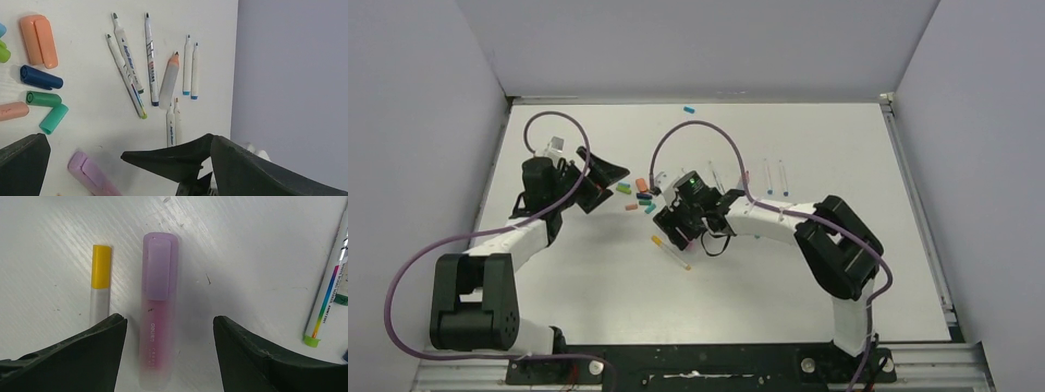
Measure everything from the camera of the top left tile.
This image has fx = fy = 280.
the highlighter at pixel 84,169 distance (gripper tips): 151 mm.
